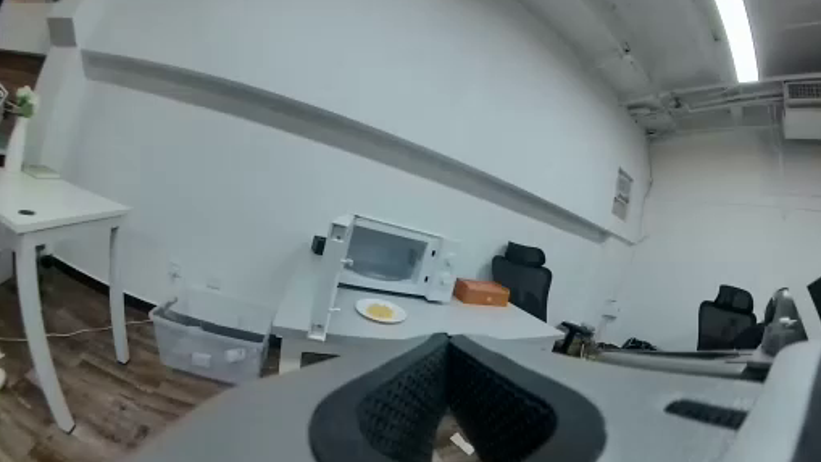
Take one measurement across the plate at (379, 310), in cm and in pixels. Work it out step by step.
Real size: about 15.5 cm
Edges: (355, 307), (406, 314)
Size in the image = sqrt((406 - 355)^2 + (314 - 307)^2) = 51 px
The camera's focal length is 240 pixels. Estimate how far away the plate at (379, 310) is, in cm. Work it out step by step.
Distance from the camera = focal length * real size / size in the image = 240 * 15.5 / 51 = 72.9 cm
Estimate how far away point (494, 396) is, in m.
0.076
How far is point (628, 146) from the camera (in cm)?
260.7
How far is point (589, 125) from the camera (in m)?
2.194
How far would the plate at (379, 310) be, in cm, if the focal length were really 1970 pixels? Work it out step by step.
Distance from the camera = focal length * real size / size in the image = 1970 * 15.5 / 51 = 598.7 cm
